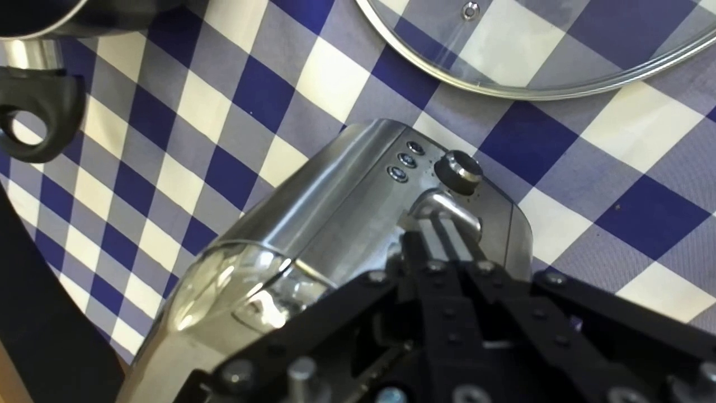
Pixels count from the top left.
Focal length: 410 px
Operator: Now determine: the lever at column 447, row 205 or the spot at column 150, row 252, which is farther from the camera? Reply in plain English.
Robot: For the lever at column 447, row 205 versus the spot at column 150, row 252, the deeper object is the spot at column 150, row 252.
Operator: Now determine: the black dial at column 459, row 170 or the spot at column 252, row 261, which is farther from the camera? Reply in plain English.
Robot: For the black dial at column 459, row 170 versus the spot at column 252, row 261, the deeper object is the black dial at column 459, row 170.
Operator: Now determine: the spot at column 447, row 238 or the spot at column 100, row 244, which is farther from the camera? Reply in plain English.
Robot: For the spot at column 447, row 238 versus the spot at column 100, row 244, the deeper object is the spot at column 100, row 244.
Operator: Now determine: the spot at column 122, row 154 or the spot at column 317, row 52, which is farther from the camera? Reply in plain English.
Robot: For the spot at column 122, row 154 versus the spot at column 317, row 52, the deeper object is the spot at column 122, row 154.
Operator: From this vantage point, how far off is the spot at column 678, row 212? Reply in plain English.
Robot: The range from the camera to the spot at column 678, row 212 is 24.6 cm.
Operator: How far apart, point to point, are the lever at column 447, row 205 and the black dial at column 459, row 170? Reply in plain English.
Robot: A string stretched from the lever at column 447, row 205 to the black dial at column 459, row 170 would measure 3.4 cm.
